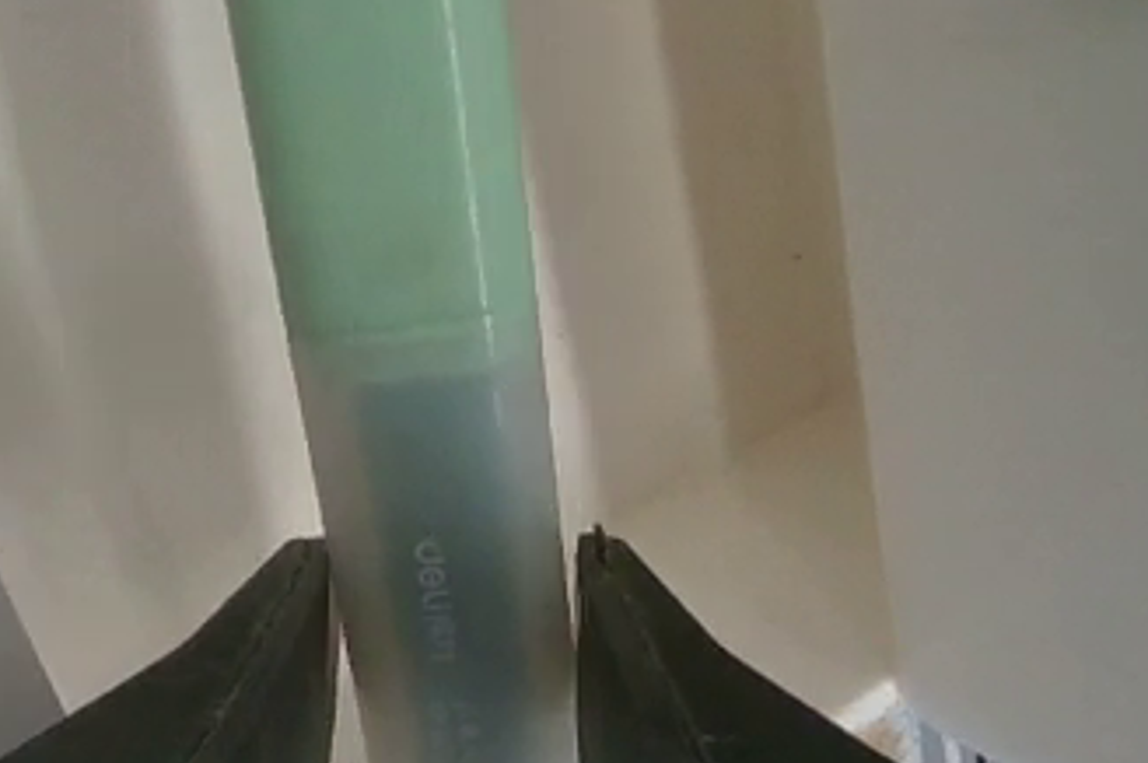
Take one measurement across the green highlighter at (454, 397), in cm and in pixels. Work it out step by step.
True size ≈ 2.1 cm
Edges: (307, 414), (544, 387)
Apparent size = √((544 - 307)² + (414 - 387)²) = 239 px
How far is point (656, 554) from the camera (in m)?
0.24
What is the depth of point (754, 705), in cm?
9.5
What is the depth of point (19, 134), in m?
0.18
